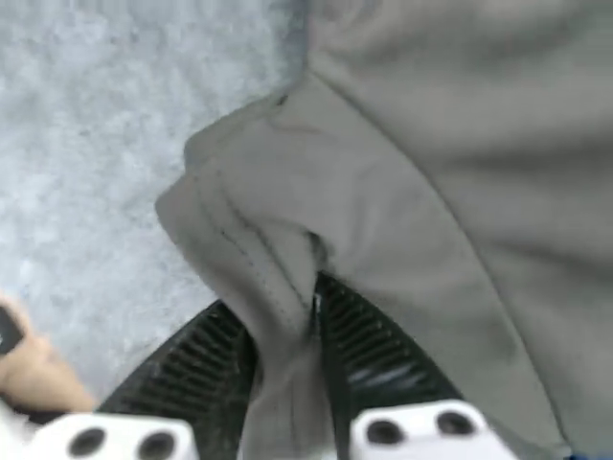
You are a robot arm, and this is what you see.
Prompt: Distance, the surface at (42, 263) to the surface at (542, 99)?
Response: About 13.8 cm.

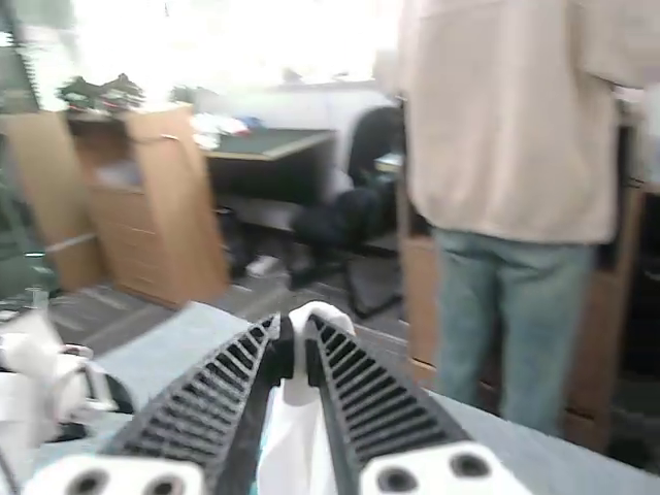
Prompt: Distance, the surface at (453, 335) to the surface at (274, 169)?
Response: About 153.2 cm.

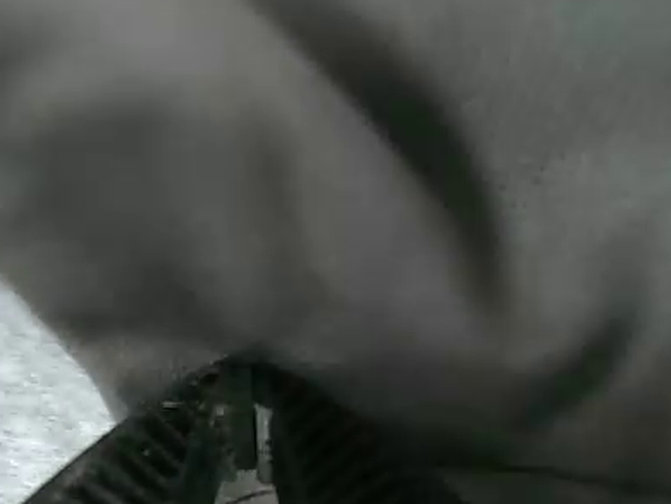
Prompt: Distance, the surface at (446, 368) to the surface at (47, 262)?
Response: About 7.3 cm.

